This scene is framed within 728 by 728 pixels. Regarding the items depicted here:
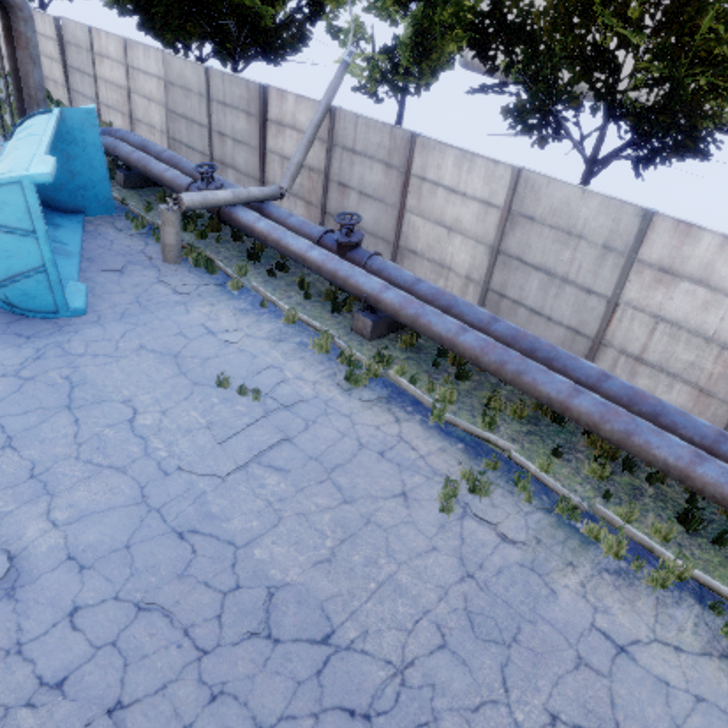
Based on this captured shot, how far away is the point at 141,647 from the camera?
6155 millimetres

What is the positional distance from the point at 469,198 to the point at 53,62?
76.5ft

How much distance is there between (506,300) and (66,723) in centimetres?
1093

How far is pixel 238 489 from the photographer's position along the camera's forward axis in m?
8.23

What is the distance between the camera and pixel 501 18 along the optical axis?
1417 centimetres

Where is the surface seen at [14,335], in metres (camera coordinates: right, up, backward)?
(-6.49, 0.53, -10.72)

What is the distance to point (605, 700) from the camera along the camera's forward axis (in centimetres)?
628

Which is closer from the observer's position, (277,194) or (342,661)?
(342,661)

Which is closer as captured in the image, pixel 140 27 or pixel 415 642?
pixel 415 642

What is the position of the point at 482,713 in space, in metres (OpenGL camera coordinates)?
(1.27, -3.73, -6.00)

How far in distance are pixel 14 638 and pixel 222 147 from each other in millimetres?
16436

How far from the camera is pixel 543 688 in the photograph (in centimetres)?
631

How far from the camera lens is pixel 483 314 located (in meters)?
11.3

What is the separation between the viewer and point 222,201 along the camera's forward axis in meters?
14.1

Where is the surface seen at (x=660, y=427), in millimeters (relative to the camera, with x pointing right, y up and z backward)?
(4933, -1056, -9238)

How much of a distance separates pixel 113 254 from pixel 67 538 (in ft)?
28.7

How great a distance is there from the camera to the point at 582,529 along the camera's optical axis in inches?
329

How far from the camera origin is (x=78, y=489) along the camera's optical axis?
7.86 metres

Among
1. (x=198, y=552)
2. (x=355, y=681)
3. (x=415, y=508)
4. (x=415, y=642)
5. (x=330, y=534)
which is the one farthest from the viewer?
(x=415, y=508)

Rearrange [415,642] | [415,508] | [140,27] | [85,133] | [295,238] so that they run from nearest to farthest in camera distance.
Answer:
1. [415,642]
2. [415,508]
3. [295,238]
4. [85,133]
5. [140,27]

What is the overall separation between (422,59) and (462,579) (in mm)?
17298

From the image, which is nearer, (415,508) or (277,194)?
(415,508)

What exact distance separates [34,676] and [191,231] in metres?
12.5
